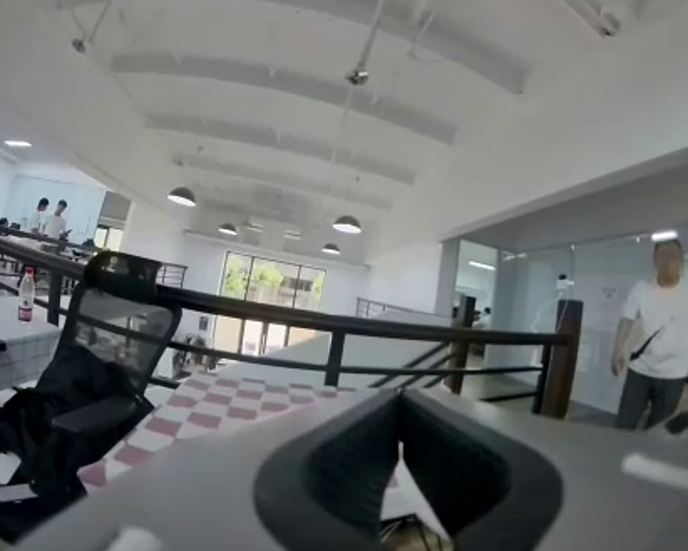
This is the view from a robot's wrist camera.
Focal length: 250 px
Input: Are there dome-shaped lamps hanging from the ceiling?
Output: Yes, there are several.
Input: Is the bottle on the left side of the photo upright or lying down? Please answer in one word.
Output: Upright
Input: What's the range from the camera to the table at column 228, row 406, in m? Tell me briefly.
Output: Its depth is about 0.69 m.
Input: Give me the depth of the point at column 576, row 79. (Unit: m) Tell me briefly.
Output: About 1.21 m.
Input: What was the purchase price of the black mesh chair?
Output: The photo cannot show its price.
